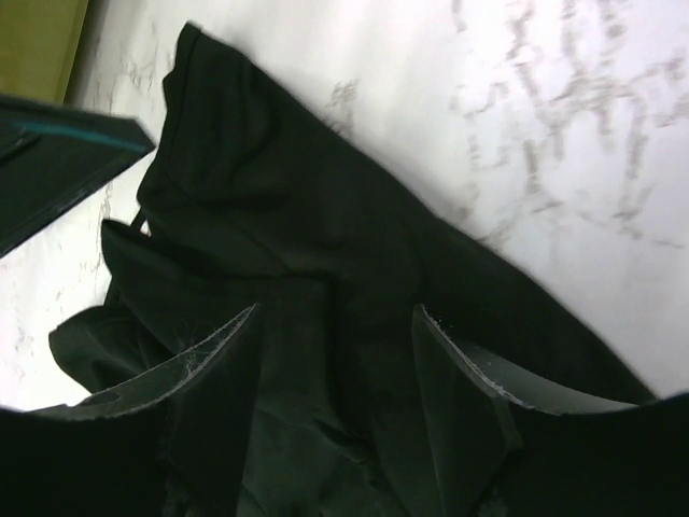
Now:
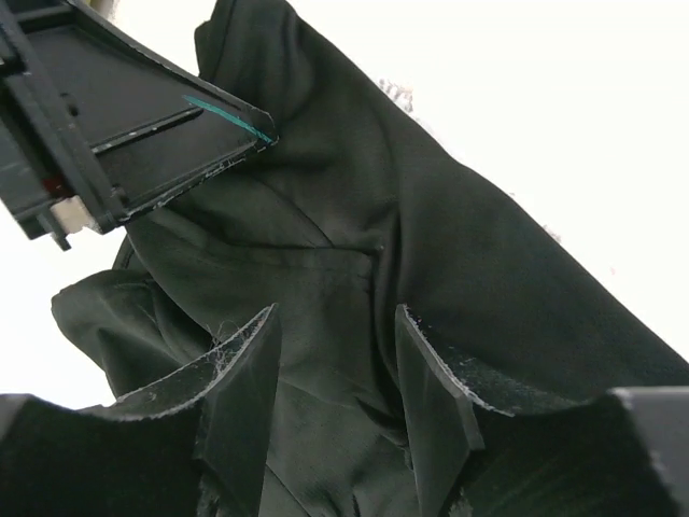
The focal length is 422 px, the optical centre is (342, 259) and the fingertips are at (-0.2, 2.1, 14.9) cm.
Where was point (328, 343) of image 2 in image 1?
[289, 366]
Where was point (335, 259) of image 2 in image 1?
[295, 287]
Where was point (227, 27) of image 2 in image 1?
[186, 75]
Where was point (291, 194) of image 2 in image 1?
[251, 228]
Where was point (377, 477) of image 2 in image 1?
[339, 494]
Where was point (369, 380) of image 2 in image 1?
[325, 401]
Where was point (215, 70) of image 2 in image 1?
[180, 115]
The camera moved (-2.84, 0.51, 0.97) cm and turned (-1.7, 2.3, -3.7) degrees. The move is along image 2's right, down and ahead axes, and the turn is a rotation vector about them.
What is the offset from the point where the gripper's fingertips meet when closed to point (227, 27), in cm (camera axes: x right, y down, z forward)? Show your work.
Same point in image 1: (186, 75)
Lens distortion: small
Corrected for the turn = (186, 75) rotated by (1.7, -2.3, 3.7) degrees = (177, 46)
Disparity in x = 177 − 227 = -50 px
Pixels from centre = 177 − 342 = -165 px
Depth = (focal length × move right − pixels from centre × move ahead) ÷ disparity = (422 × (-2.84) − (-165) × 0.97) ÷ (-50) = (-1198.48 − (-160.05)) ÷ (-50) = -1038.43 ÷ (-50) = 20.8 cm
Right of the camera ≈ -5.7 cm
Down from the camera ≈ -11.6 cm
From the fingertips = (right, down, depth) − fingertips = (-5.7, -11.6, 20.8) − (-0.2, 2.1, 14.9) = (-5.5, -13.7, 5.9) cm
Would the fingertips close on that exact spot? no
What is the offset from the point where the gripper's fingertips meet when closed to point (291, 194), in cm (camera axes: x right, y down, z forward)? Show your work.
Same point in image 1: (251, 228)
Lens distortion: small
Corrected for the turn = (251, 228) rotated by (1.7, -2.3, 3.7) degrees = (235, 209)
Disparity in x = 235 − 291 = -56 px
Pixels from centre = 235 − 342 = -107 px
Depth = (focal length × move right − pixels from centre × move ahead) ÷ disparity = (422 × (-2.84) − (-107) × 0.97) ÷ (-56) = (-1198.48 − (-103.79)) ÷ (-56) = -1094.69 ÷ (-56) = 19.5 cm
Right of the camera = (x − centre x) × depth ÷ focal length = (291 − 342) × 19.5 ÷ 422 = -2.4 cm
Down from the camera = (y − centre y) × depth ÷ focal length = (194 − 259) × 19.5 ÷ 422 = -3.0 cm
From the fingertips = (right, down, depth) − fingertips = (-2.4, -3.0, 19.5) − (-0.2, 2.1, 14.9) = (-2.2, -5.1, 4.6) cm
Would the fingertips close on that exact spot? no
